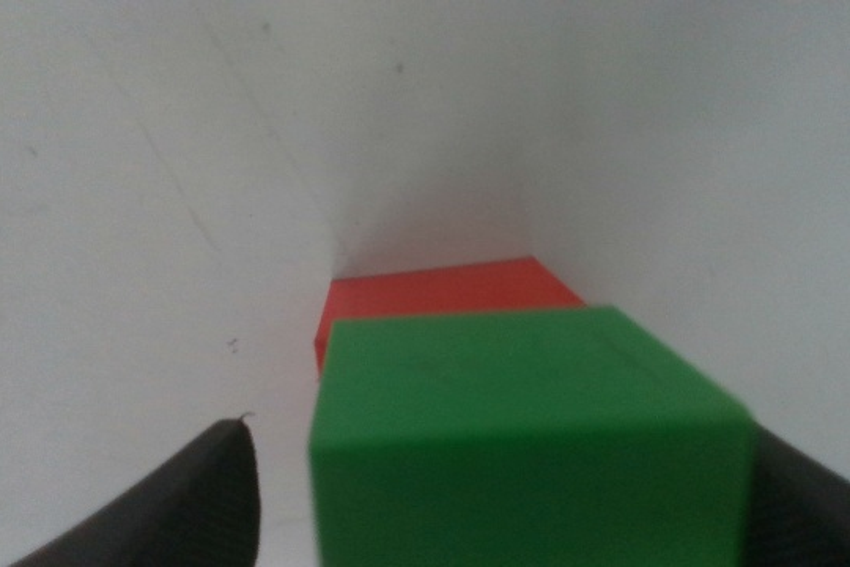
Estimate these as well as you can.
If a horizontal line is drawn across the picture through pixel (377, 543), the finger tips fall above it.
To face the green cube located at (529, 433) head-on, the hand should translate 0.005 metres right and 0.025 metres up.
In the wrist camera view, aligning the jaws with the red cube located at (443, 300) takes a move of 0.005 metres left and 0.010 metres up.
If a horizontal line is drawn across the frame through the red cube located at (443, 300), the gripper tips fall below it.
